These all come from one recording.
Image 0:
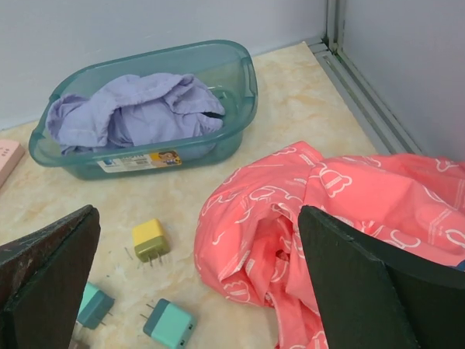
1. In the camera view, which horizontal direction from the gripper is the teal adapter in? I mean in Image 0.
left
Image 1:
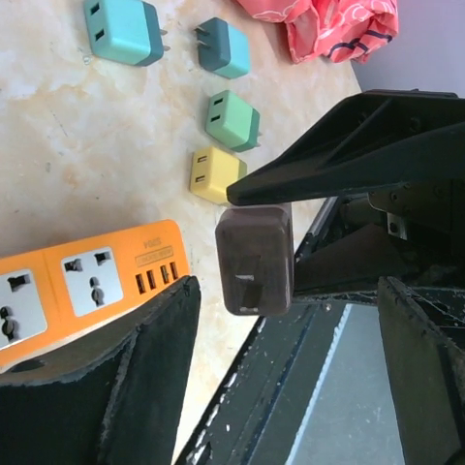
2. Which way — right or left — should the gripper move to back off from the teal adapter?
right
